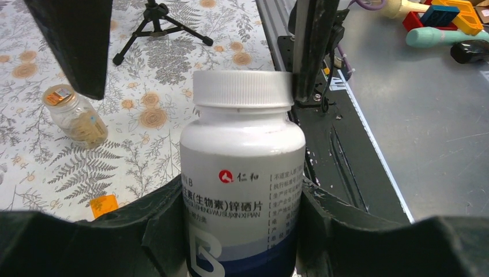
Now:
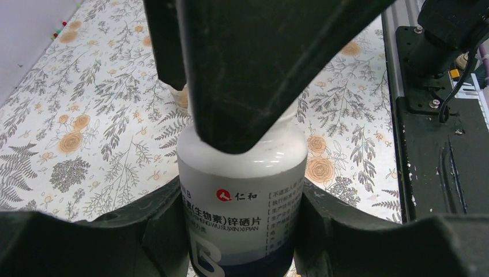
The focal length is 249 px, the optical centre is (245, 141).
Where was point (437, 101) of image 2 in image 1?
[319, 95]
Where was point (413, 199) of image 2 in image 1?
[317, 181]
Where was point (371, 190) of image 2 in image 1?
hidden
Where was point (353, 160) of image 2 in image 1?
hidden
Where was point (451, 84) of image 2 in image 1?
[325, 80]
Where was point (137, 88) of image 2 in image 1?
[14, 127]
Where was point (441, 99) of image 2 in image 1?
[320, 93]
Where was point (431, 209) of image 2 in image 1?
[331, 186]
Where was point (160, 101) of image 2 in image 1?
[48, 139]
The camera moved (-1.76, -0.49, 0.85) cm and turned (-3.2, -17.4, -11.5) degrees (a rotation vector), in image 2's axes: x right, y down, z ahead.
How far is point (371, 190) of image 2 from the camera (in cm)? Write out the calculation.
In image 1: hidden, so can't triangulate
Depth ≈ 34.2 cm
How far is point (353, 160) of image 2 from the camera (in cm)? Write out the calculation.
In image 1: hidden, so can't triangulate
Depth ≈ 36.5 cm
